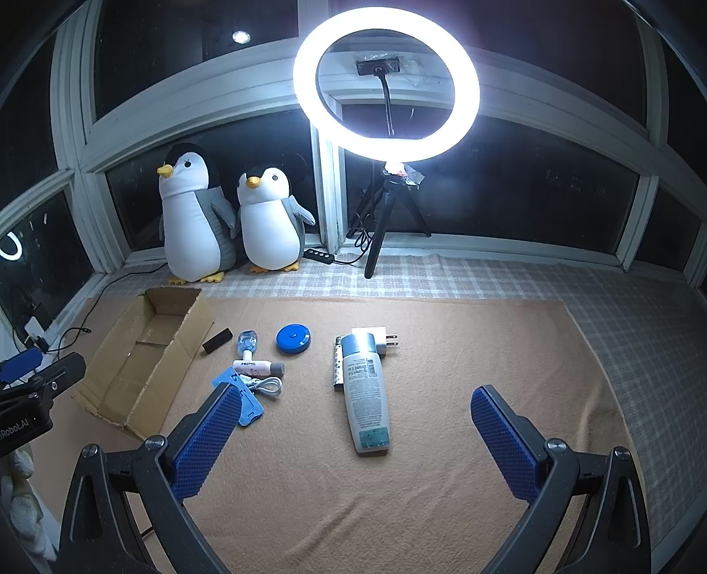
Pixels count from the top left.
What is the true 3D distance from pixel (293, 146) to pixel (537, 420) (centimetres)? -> roughly 63.1 centimetres
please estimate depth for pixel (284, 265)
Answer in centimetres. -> Looks like 53.0 centimetres.
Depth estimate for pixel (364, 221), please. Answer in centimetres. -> About 52.1 centimetres from the camera.
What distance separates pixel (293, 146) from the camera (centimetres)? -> Close to 47.8 centimetres.
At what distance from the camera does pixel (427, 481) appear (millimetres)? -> 240 millimetres from the camera.
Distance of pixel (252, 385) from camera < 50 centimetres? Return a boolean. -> true
